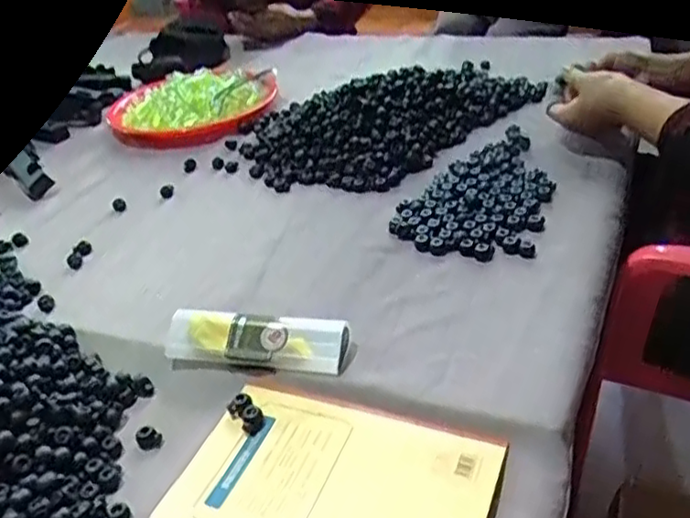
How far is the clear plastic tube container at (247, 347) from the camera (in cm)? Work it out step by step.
Endpoints: (166, 335), (351, 347)
True size ~ 15.1 cm
Size in the image = sqrt((351 - 166)**2 + (347 - 335)**2) = 185 px
Focal length ~ 670 px
Depth = focal length * true size / size in the image = 670 * 15.1 / 185 = 54.7 cm
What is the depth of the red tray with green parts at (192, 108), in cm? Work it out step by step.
Endpoints: (106, 119), (276, 98)
True size ~ 25.9 cm
Size in the image = sqrt((276 - 106)**2 + (119 - 98)**2) = 171 px
Depth = focal length * true size / size in the image = 670 * 25.9 / 171 = 101.5 cm
